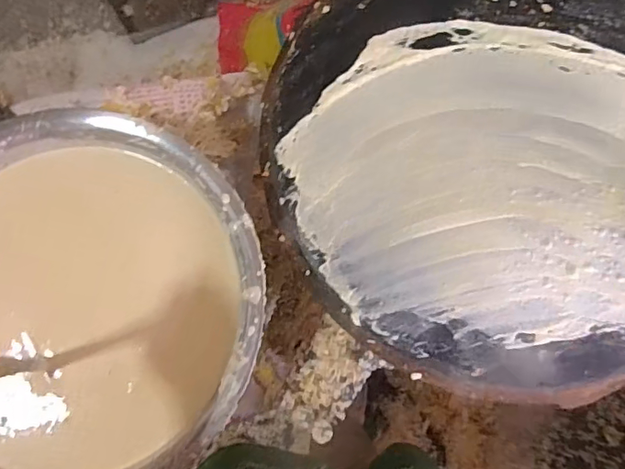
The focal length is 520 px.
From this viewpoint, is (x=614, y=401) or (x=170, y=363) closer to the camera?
(x=170, y=363)

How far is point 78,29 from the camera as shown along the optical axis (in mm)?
1525

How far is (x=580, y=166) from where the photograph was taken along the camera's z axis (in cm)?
64.8

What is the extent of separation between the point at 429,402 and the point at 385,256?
81.4cm

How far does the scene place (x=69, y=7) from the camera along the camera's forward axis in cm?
158.5

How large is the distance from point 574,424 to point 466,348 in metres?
0.482

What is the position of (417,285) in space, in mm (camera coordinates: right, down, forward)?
(126, 60, 634)

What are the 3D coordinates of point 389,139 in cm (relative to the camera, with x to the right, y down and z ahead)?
(9.6, -11.9, 63.8)

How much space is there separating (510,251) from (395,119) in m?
0.212

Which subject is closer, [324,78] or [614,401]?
[324,78]

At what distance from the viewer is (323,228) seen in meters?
0.647

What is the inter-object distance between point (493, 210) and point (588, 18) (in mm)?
316

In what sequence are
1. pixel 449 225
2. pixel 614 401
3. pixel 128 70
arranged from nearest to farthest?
pixel 449 225 < pixel 614 401 < pixel 128 70

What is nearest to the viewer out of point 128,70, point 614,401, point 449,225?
point 449,225

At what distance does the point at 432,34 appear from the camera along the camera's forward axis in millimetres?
678

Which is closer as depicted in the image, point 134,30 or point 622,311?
point 622,311

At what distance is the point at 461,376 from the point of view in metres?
0.629

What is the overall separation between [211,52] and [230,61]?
197 mm

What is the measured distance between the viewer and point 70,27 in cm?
152.9

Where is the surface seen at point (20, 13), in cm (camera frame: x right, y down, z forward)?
(-90.0, -68.4, 155.6)

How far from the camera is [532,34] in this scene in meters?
0.677

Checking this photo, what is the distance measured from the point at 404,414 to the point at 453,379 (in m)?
0.760

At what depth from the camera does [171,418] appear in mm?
635
